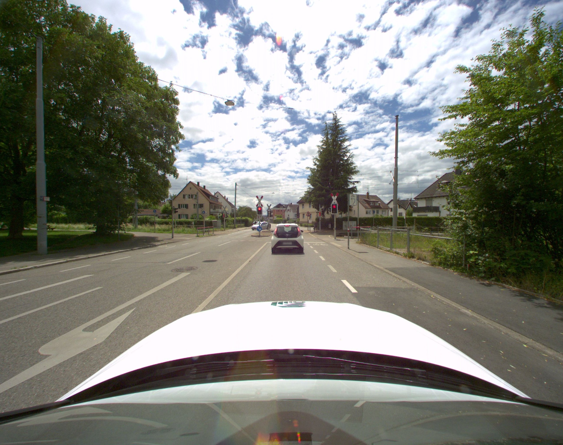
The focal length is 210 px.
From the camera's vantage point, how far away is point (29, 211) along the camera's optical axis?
16.7 metres

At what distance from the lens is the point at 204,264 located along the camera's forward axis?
26.1ft

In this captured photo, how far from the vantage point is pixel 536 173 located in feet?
16.7

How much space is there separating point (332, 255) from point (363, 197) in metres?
62.5

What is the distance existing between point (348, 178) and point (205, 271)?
29806 millimetres

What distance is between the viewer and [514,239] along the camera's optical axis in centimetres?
554

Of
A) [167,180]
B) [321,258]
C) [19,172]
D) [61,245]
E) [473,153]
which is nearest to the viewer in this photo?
[473,153]

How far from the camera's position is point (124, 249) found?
12.2 m

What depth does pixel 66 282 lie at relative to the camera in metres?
5.68

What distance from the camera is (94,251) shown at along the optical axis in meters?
11.3

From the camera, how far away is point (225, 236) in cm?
2351

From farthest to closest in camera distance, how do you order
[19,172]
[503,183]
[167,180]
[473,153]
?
1. [167,180]
2. [19,172]
3. [473,153]
4. [503,183]

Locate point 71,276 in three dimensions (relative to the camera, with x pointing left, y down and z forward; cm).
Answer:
(650, 165, 641)

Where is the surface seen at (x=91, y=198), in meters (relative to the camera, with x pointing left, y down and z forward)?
(11.83, -1.38, 12.83)

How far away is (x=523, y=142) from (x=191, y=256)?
37.2 feet

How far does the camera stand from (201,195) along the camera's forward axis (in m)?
59.9

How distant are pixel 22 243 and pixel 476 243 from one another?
21.8 m

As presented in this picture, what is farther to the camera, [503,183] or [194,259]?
[194,259]

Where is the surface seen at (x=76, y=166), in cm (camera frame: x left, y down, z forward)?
(1132, -294, 1140)

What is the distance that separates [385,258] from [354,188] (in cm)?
2399

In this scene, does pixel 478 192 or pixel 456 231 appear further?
pixel 456 231

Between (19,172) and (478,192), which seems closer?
(478,192)

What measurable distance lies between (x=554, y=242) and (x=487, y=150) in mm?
2840
